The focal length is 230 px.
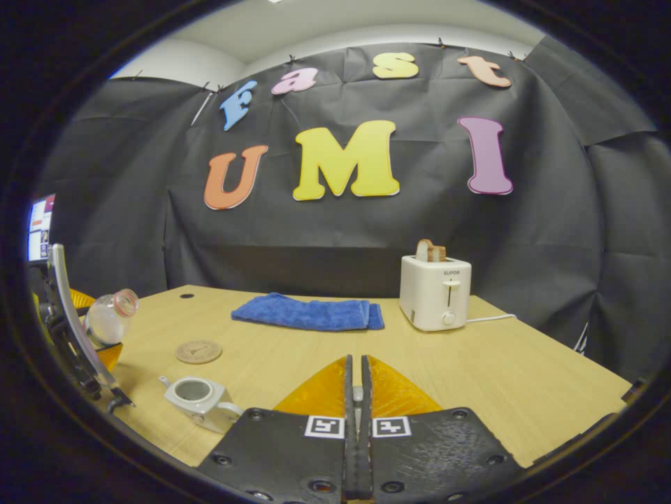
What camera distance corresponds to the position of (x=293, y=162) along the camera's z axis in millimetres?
812

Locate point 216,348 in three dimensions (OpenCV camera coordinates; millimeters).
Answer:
(-238, 202, 366)

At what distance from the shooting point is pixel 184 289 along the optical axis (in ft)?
2.853

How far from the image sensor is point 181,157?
94.9 cm

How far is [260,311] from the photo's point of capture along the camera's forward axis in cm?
56.8

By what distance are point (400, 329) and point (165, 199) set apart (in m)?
1.267

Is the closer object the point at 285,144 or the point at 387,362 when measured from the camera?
the point at 387,362

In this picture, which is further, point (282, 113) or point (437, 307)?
point (282, 113)

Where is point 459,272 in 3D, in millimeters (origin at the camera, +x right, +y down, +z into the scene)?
(246, 42, 409)

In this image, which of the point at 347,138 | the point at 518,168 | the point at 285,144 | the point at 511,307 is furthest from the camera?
the point at 285,144

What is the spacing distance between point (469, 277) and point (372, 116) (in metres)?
0.690

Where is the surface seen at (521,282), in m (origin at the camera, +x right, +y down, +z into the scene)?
(0.587, 0.093, 0.548)

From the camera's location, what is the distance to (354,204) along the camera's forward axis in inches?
28.89

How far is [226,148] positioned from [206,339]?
0.959 m

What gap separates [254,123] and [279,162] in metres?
0.333

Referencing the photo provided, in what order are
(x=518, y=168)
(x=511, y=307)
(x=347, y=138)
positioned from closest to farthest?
(x=518, y=168)
(x=511, y=307)
(x=347, y=138)

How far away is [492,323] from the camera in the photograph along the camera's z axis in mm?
427

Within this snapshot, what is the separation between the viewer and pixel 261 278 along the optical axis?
0.873m

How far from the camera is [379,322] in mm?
501

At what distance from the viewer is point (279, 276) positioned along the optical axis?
84.7 centimetres

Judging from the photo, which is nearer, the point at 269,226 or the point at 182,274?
the point at 269,226

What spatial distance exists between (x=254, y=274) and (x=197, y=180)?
2.079 feet

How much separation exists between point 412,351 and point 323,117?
2.993 ft
